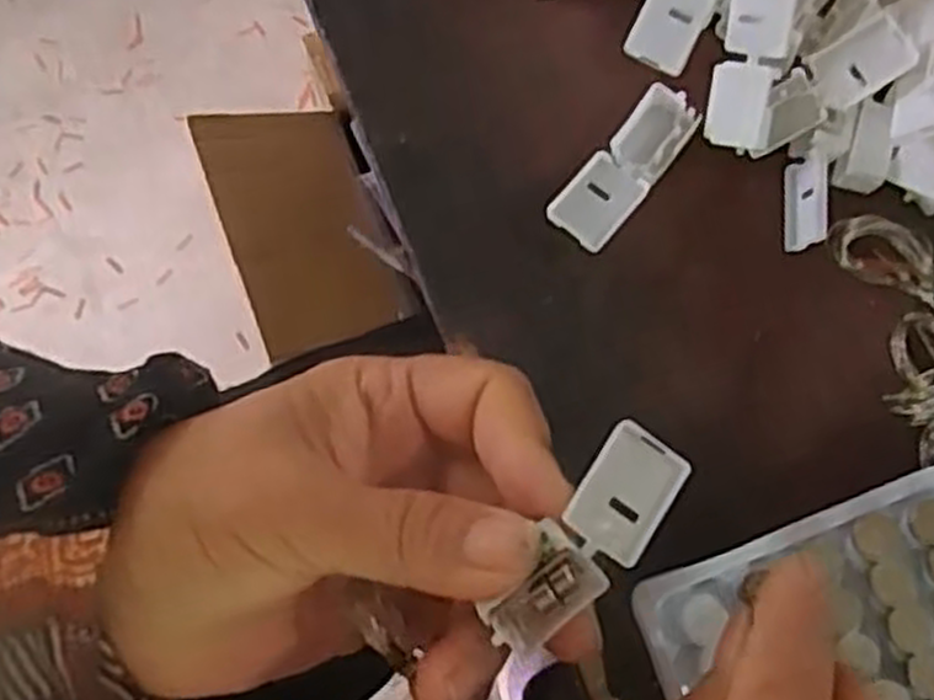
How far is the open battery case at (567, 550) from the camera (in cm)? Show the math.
Opposite edges: (666, 444), (508, 647)
Actual span ~ 5.8 cm
Span in pixels = sqrt((666 - 508)**2 + (647 - 444)**2) = 257 px
Focal length ~ 960 px
Distance = focal length * actual span / span in pixels = 960 * 5.8 / 257 = 21.7 cm
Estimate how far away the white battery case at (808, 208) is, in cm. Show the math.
Opposite edges: (809, 152), (809, 247)
Actual span ~ 2.9 cm
Span in pixels = 247 - 152 = 95 px
Distance = focal length * actual span / span in pixels = 960 * 2.9 / 95 = 29.3 cm
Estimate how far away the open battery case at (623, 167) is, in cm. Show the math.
Opposite edges: (685, 92), (563, 231)
Actual span ~ 5.6 cm
Span in pixels = sqrt((685 - 563)**2 + (231 - 92)**2) = 185 px
Distance = focal length * actual span / span in pixels = 960 * 5.6 / 185 = 29.1 cm
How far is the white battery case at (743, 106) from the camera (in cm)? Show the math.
Opposite edges: (746, 62), (729, 148)
Actual span ~ 2.6 cm
Span in pixels = sqrt((746 - 729)**2 + (148 - 62)**2) = 88 px
Distance = focal length * actual span / span in pixels = 960 * 2.6 / 88 = 28.4 cm
